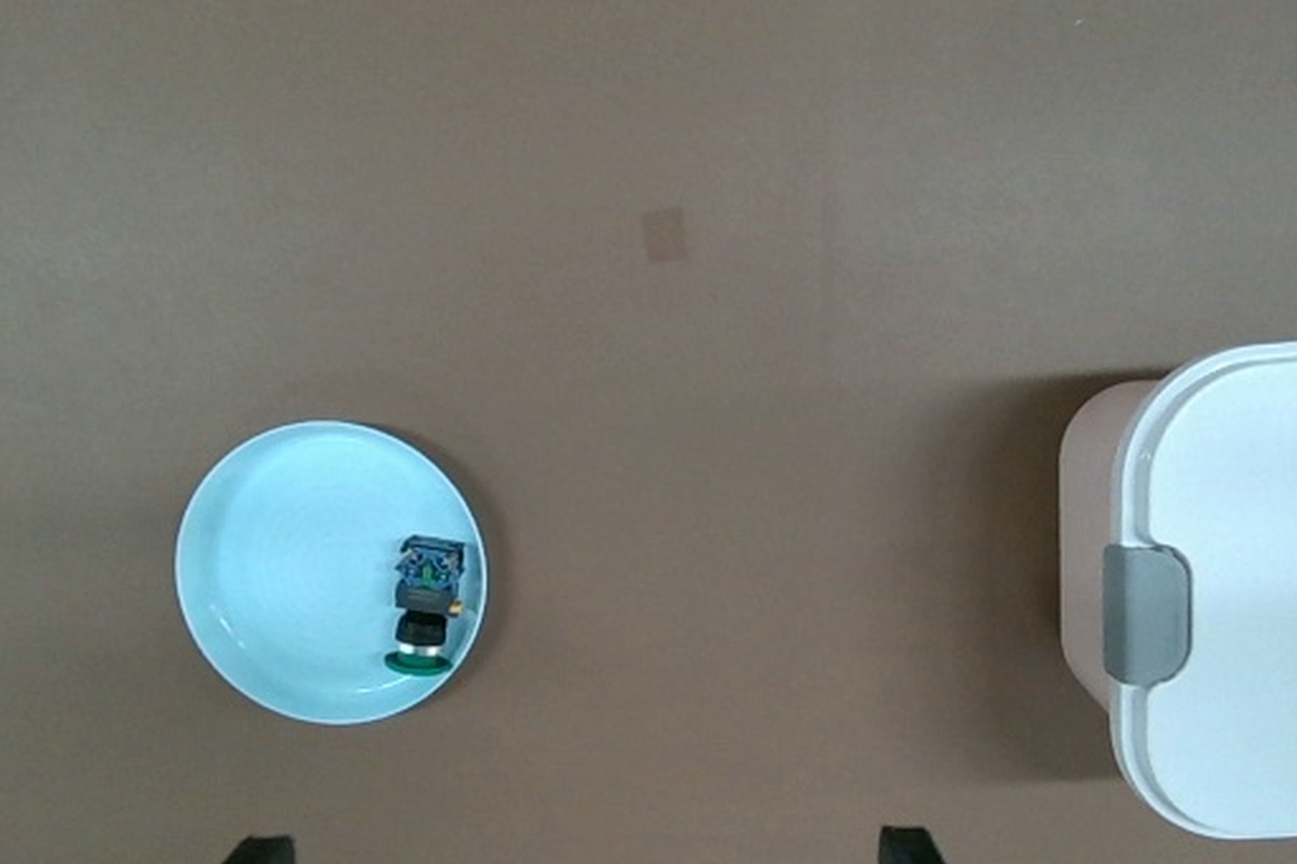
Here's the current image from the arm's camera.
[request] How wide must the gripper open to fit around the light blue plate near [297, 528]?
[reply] approx. 184 mm
